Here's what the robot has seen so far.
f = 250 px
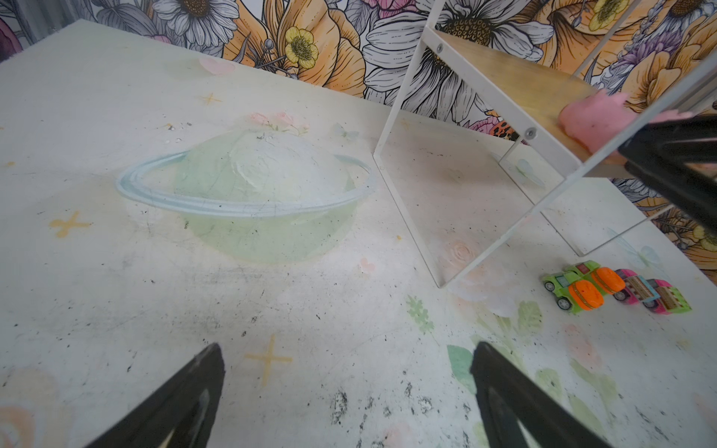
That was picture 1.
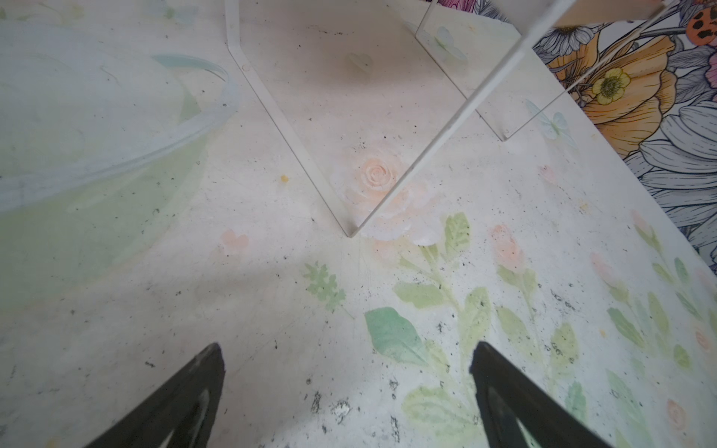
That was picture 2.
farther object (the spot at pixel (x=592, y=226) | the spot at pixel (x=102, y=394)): the spot at pixel (x=592, y=226)
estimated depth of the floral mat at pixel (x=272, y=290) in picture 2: 162 mm
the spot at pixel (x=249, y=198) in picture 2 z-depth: 182 mm
